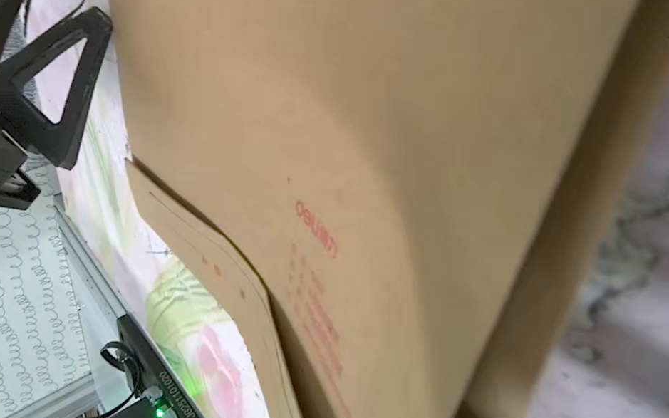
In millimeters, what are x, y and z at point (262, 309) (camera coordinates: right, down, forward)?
(-30, 36, 190)

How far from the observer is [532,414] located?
0.125m

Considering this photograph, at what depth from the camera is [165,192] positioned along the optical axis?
23.5 cm

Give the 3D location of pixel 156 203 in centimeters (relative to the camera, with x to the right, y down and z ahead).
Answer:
(-9.8, -0.3, 24.9)

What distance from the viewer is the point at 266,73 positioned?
0.138m

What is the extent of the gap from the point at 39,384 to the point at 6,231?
23.3cm

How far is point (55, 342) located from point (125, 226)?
1.267 feet

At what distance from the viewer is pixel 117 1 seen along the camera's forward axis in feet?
0.693

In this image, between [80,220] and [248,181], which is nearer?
[248,181]

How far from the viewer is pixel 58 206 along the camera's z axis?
50.7 cm

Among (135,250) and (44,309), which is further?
(44,309)

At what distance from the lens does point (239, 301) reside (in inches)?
8.15

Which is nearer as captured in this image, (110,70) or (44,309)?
(110,70)

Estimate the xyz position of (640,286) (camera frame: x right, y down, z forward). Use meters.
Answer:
(0.050, 0.012, 0.099)

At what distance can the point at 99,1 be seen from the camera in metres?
0.230

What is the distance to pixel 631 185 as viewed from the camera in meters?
0.094

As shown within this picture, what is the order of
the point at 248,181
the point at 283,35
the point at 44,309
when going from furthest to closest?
the point at 44,309, the point at 248,181, the point at 283,35

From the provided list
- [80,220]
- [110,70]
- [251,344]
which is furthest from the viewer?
[80,220]

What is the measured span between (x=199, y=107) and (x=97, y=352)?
0.501m

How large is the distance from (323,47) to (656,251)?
7.2cm

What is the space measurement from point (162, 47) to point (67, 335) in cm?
55.6

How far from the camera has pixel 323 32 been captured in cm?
11.5
